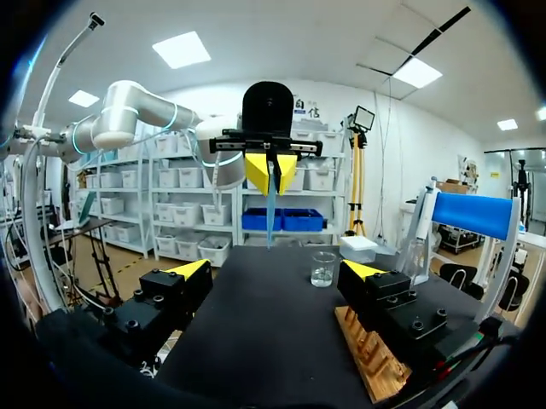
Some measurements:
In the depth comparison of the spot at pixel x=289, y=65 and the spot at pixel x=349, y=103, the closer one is the spot at pixel x=289, y=65.
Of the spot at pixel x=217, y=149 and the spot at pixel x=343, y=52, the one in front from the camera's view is the spot at pixel x=217, y=149.
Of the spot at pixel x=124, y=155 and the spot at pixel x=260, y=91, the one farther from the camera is the spot at pixel x=124, y=155.
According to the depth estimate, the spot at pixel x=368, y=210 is 8 feet from the camera.
